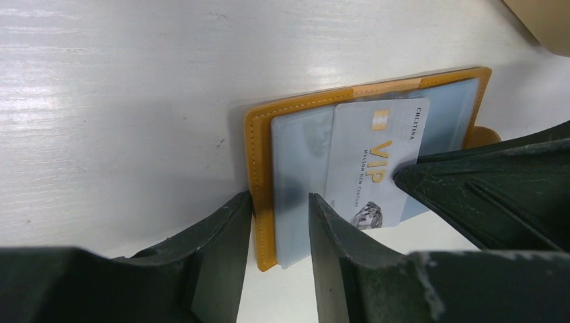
In camera coordinates, the silvery VIP credit card at pixel (376, 155) has a depth of 15.9 centimeters.
Measured from the camera, the card holder at pixel (259, 134) is 13.0 centimeters away.
As the crow flies, the silvery VIP credit card at pixel (376, 155) to the white table at pixel (134, 101) is 11.8 centimeters.
The surface at (452, 30) is at a depth of 15.4 centimeters.
